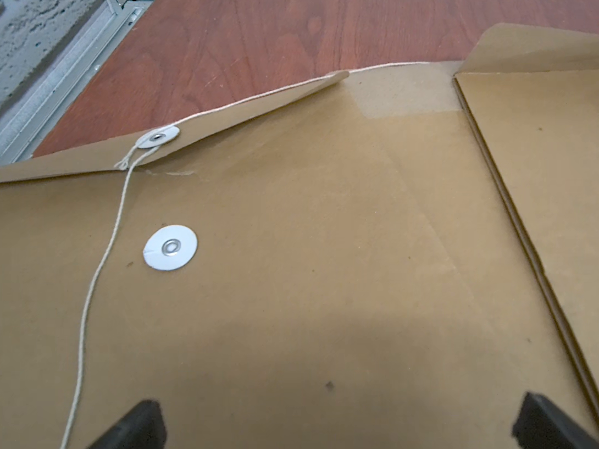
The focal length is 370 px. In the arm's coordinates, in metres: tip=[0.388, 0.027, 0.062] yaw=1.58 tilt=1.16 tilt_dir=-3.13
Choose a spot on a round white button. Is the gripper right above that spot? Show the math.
Round white button: pixel (170, 247)
Going straight down, the gripper lands at: (346, 445)
Error right in the picture ~ -0.086 m
Error up in the picture ~ 0.078 m
Picture right, in the arm's axes = (cos(yaw), sin(yaw)) = (cos(1.58), sin(1.58)) = (-0.009, 1.000)
Picture up, in the arm's axes = (-sin(yaw), cos(yaw)) = (-1.000, -0.009)
Move = error right * picture right + error up * picture up = -0.086 * (-0.009, 1.000) + 0.078 * (-1.000, -0.009) = (-0.077, -0.087) m
Target = tip + move = (0.388, 0.027) + (-0.077, -0.087) = (0.311, -0.060) m
Length of the move = sqrt((-0.077)**2 + (-0.087)**2) = 0.116 m
Lined up (within 0.02 m)? 0.116 >= 0.02, so no
